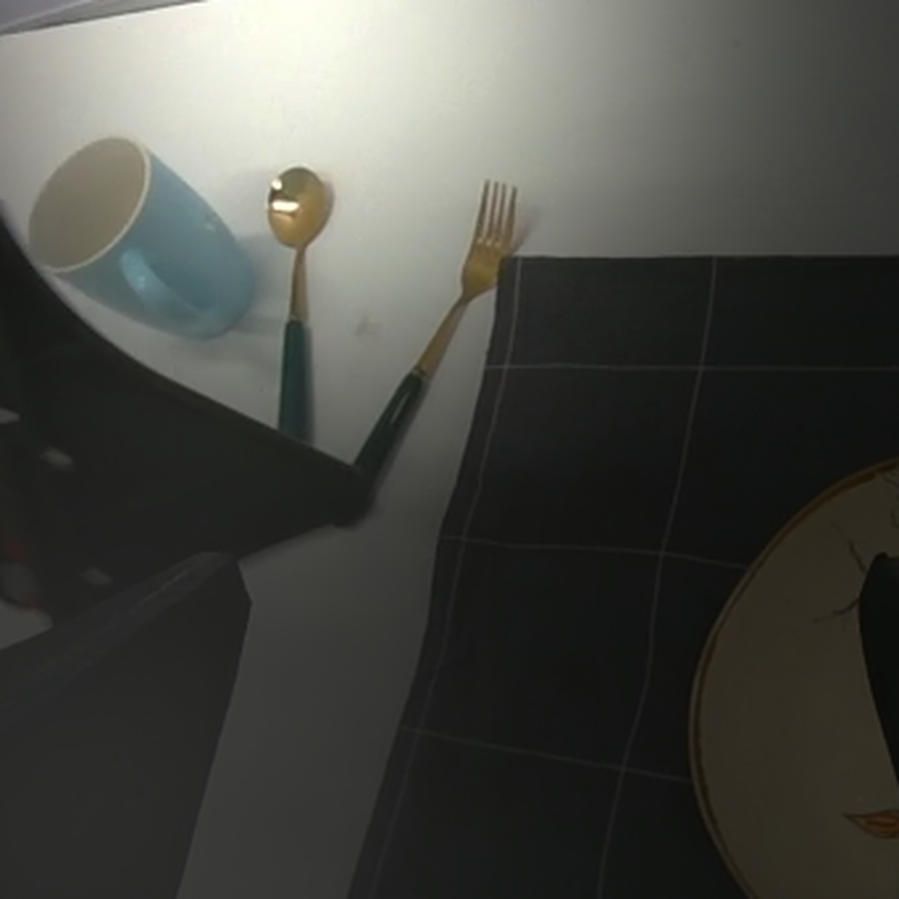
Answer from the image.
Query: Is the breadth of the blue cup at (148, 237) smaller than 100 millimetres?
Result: Yes.
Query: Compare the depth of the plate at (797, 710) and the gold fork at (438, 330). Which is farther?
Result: The gold fork lies farther out.
